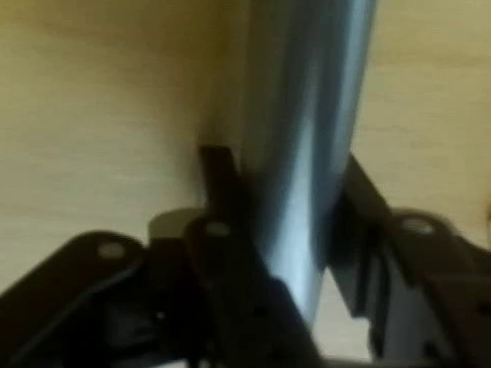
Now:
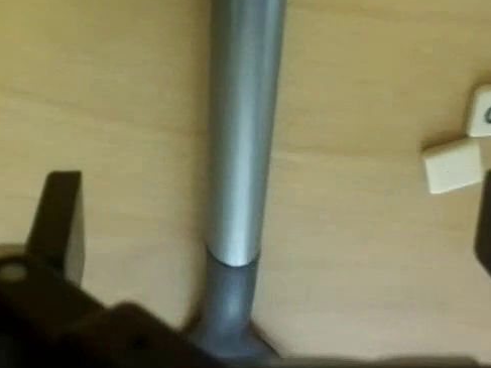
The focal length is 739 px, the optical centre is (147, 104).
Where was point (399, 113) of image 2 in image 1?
[464, 178]
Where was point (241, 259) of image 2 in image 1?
hidden
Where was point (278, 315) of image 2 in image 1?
out of view
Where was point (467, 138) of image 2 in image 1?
out of view
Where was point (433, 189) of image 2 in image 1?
out of view
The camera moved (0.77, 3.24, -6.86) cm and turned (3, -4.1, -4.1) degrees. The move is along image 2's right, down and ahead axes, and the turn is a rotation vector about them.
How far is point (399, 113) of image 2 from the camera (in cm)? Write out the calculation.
Same point in image 1: (464, 178)
Lens distortion: small
With the camera's turn undone = (464, 178) rotated by (-3, 4.1, 4.1) degrees = (524, 246)
Parallax in y = 246 - 113 = 133 px
Pixels from centre = 246 - 104 = 142 px
Depth = (focal length · move down - pixels from centre · move ahead) / parallax = (739 · 3.24 - 142 · (-6.86)) / 133 = (2394.36 - (-974.12)) / 133 = 3368.48 / 133 = 25.3 cm
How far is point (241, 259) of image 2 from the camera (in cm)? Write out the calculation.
Same point in image 1: hidden, so can't triangulate
Depth by eye ≈ 27.8 cm
